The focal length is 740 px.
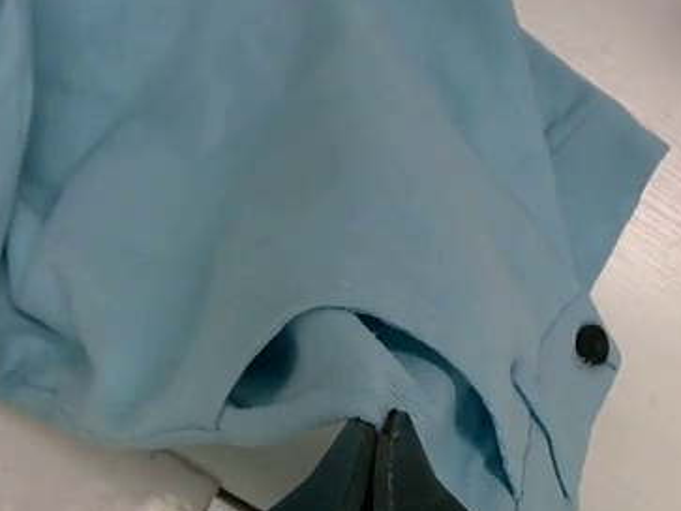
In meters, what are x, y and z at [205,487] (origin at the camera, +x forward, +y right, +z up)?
(0.362, -0.066, -0.114)

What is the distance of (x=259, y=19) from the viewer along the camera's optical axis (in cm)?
32.9

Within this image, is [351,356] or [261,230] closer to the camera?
[351,356]

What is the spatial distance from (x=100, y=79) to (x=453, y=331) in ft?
0.651

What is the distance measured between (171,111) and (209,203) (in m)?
0.052

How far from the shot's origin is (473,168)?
0.997 feet

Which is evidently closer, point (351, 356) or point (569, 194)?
point (351, 356)

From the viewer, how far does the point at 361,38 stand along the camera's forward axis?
11.99 inches

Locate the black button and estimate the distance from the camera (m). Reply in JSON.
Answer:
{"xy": [591, 342], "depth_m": 0.319}

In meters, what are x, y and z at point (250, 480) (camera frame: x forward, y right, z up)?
(0.362, -0.044, -0.110)

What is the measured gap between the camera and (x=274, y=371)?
0.249 meters

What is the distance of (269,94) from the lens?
1.040 ft

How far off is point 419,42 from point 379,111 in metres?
0.064

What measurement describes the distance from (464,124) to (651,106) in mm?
112

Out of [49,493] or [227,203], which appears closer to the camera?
[227,203]

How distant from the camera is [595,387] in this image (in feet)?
1.051

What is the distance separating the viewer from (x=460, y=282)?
0.887ft

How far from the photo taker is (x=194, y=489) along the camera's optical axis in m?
0.361
